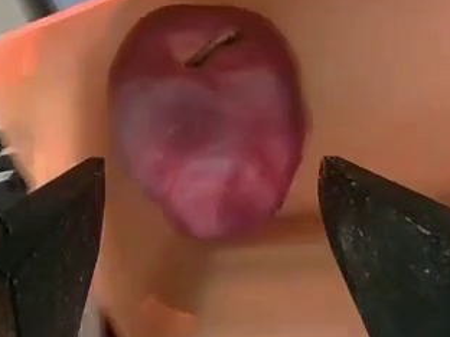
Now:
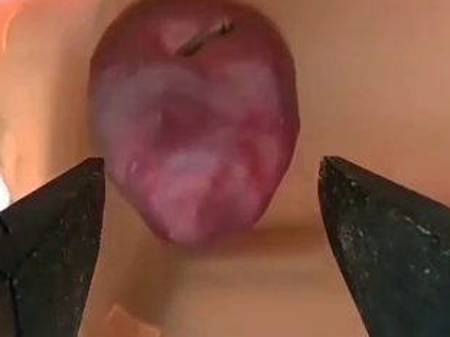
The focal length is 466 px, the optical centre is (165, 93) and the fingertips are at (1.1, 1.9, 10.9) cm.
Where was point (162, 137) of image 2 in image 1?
[177, 145]
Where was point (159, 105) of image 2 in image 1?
[173, 115]
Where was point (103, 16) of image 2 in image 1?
[117, 32]
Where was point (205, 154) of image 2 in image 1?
[218, 158]
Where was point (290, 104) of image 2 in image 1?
[296, 106]
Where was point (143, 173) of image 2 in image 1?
[162, 178]
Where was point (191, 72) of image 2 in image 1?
[200, 83]
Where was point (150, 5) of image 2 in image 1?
[161, 18]
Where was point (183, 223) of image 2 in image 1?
[204, 221]
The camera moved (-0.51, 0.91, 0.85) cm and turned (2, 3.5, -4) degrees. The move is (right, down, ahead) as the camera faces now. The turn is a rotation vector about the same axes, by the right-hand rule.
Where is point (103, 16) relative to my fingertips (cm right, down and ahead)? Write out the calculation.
Same point in image 1: (117, 32)
Lens distortion: small
Without the rotation = (117, 32) rotated by (-2, -3.5, 4) degrees = (92, 44)
Parallax in y = 44 - 16 = 28 px
Pixels from centre = 44 - 93 = -49 px
Depth = (focal length · move down - pixels from centre · move ahead) / parallax = (466 · 0.91 - (-49) · 0.85) / 28 = (424.06 - (-41.65)) / 28 = 465.71 / 28 = 16.6 cm
Right of the camera = (x - centre x) · depth / focal length = (103 - 165) · 16.6 / 466 = -2.2 cm
Down from the camera = (y - centre y) · depth / focal length = (16 - 93) · 16.6 / 466 = -2.7 cm
Offset = (right, down, depth) - fingertips = (-2.2, -2.7, 16.6) - (1.1, 1.9, 10.9) = (-3.3, -4.6, 5.7) cm
If I closed now, would that point be between the fingertips? no
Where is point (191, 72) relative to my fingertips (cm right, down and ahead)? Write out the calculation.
Same point in image 1: (200, 83)
Lens distortion: small
Without the rotation = (200, 83) rotated by (-2, -3.5, 4) degrees = (172, 101)
Parallax in y = 101 - 72 = 29 px
Pixels from centre = 101 - 93 = 8 px
Depth = (focal length · move down - pixels from centre · move ahead) / parallax = (466 · 0.91 - 8 · 0.85) / 29 = (424.06 - 6.8) / 29 = 417.26 / 29 = 14.4 cm
Right of the camera = (x - centre x) · depth / focal length = (191 - 165) · 14.4 / 466 = 0.8 cm
Down from the camera = (y - centre y) · depth / focal length = (72 - 93) · 14.4 / 466 = -0.6 cm
Offset = (right, down, depth) - fingertips = (0.8, -0.6, 14.4) - (1.1, 1.9, 10.9) = (-0.3, -2.5, 3.5) cm
If I closed now, would that point be between the fingertips? no
